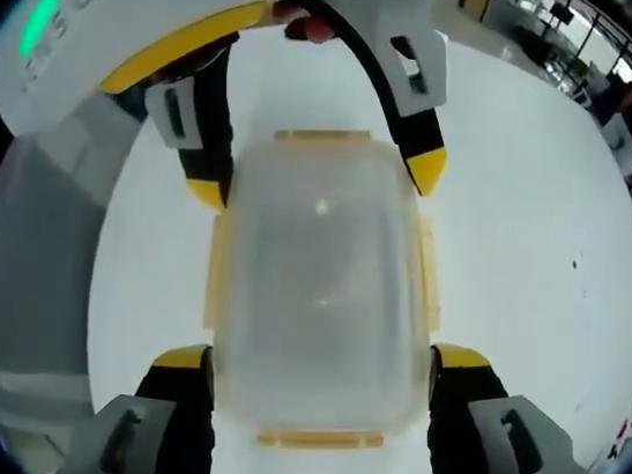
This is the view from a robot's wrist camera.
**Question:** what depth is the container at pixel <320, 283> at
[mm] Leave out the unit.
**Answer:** 135

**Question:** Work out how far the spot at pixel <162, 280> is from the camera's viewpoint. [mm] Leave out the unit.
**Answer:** 189

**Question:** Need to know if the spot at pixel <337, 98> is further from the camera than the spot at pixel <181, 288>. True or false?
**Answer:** true

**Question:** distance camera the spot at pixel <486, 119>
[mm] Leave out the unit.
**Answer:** 256

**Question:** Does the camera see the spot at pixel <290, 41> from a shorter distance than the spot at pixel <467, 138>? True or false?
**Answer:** false

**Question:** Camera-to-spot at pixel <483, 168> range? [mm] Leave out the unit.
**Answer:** 226

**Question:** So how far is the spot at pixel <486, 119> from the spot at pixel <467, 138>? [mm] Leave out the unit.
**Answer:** 76

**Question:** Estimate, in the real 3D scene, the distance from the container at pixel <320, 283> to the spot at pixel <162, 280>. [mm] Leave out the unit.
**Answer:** 153

